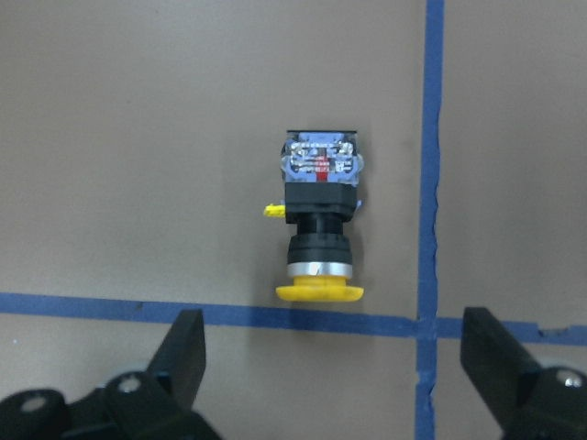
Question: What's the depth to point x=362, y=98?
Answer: 22.3 cm

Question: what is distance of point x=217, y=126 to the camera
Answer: 22.1 cm

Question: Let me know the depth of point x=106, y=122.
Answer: 22.0 cm

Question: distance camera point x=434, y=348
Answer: 20.7 cm

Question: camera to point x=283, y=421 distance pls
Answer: 20.1 cm

